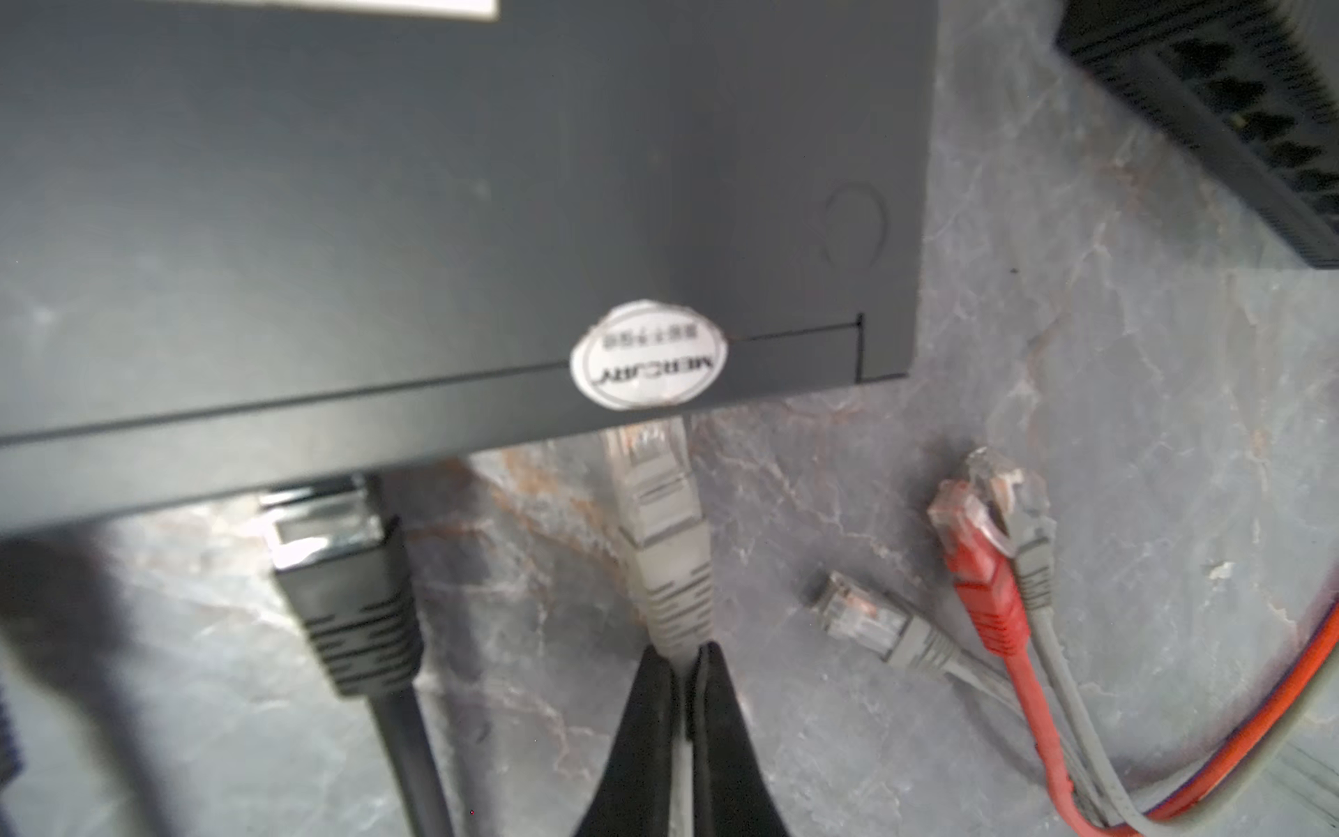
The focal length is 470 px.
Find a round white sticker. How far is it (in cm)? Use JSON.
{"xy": [648, 358], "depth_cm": 5.9}
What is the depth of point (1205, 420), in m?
0.15
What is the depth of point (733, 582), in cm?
10.3
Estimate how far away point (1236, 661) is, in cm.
20.3
